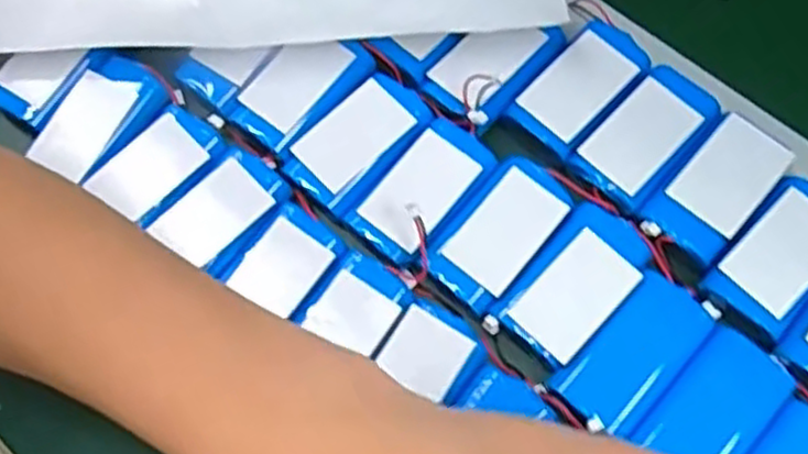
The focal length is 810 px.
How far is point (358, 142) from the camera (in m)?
0.358
